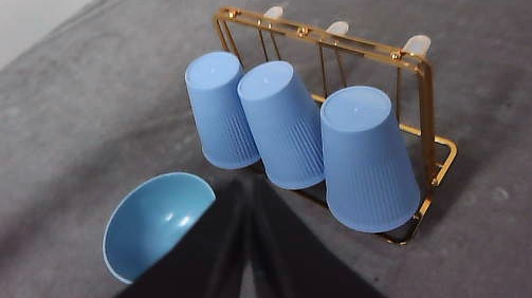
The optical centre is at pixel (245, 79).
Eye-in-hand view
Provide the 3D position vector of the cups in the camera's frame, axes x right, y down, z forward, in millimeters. (93, 60, 368)
